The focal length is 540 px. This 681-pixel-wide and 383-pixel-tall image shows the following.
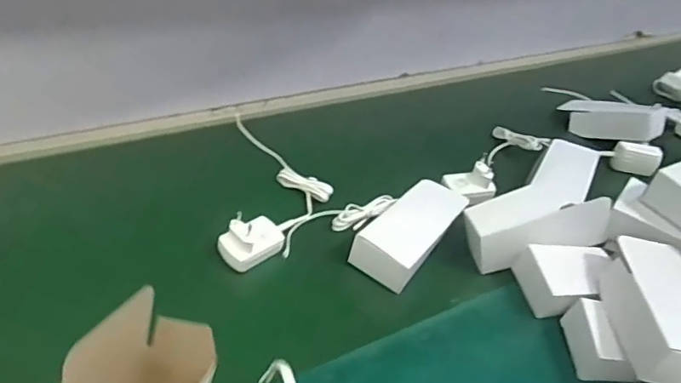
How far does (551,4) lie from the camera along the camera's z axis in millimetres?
1071

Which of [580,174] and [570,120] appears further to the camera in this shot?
[570,120]

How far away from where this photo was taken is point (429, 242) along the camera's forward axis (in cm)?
55.8

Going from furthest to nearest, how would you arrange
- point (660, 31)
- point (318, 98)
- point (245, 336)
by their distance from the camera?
point (660, 31)
point (318, 98)
point (245, 336)

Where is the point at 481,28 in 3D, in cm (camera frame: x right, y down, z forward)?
(26.8, -31.0, 103.0)

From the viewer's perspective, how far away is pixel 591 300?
20.45 inches

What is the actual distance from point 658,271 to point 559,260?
0.294 ft

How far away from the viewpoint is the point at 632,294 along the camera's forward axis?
485mm

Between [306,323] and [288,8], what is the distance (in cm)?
53.3

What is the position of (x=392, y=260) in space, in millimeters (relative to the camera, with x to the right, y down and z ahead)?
(51, 69, 539)

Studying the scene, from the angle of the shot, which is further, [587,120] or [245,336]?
[587,120]

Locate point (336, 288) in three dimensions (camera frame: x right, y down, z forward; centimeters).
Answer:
(-0.4, 10.2, 56.5)

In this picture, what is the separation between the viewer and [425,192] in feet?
2.02

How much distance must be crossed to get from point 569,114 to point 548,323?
447 mm

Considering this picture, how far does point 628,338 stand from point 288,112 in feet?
1.72

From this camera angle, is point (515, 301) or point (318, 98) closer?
point (515, 301)

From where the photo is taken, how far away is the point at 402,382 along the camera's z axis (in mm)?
468

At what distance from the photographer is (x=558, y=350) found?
1.714 ft

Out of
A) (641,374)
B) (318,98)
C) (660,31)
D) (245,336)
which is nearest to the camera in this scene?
(641,374)

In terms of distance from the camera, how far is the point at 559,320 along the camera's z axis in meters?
0.54

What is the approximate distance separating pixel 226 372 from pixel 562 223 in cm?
37.7

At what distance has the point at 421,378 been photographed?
0.47 metres

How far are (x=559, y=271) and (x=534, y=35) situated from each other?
2.228 feet
